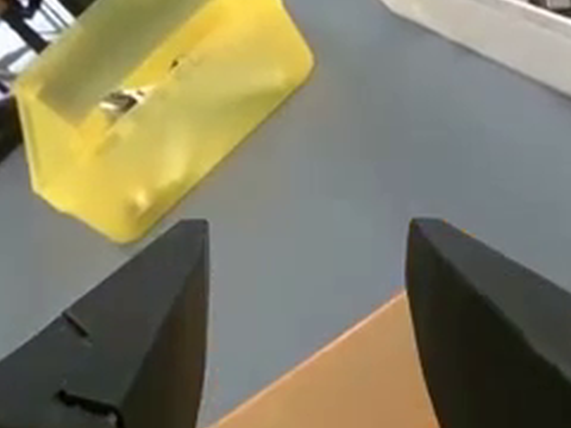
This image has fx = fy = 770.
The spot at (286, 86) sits 0.47 metres from the camera.
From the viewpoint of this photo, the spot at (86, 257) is 0.50 metres away.
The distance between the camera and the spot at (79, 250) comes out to 0.51 metres.
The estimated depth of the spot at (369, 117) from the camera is 0.40 metres.
